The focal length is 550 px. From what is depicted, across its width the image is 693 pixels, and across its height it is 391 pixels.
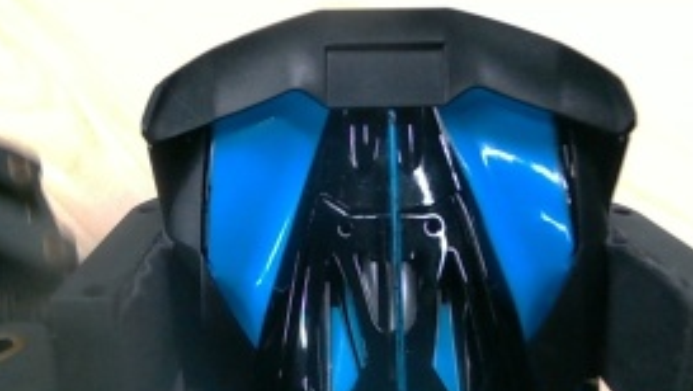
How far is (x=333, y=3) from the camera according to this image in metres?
0.323

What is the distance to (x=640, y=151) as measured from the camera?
9.86 inches

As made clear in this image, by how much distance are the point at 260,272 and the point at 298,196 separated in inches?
0.47

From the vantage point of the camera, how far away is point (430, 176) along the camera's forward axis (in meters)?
0.078

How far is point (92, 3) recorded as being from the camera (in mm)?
338

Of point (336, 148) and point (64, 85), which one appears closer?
point (336, 148)

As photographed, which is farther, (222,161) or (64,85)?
(64,85)

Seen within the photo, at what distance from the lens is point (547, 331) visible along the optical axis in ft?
0.244

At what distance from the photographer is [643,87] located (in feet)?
0.898

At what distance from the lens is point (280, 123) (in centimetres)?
8.0

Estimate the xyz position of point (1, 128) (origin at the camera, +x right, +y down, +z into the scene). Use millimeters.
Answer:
(-179, -35, 277)

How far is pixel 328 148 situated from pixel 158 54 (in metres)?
0.257

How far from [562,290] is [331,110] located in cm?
4.0

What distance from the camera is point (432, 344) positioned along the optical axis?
7.6 centimetres

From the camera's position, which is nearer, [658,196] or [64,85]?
[658,196]

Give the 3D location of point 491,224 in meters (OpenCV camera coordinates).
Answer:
(0.020, 0.004, 0.076)

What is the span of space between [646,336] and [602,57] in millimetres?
251

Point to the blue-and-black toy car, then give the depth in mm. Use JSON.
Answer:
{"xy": [394, 222], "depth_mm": 78}
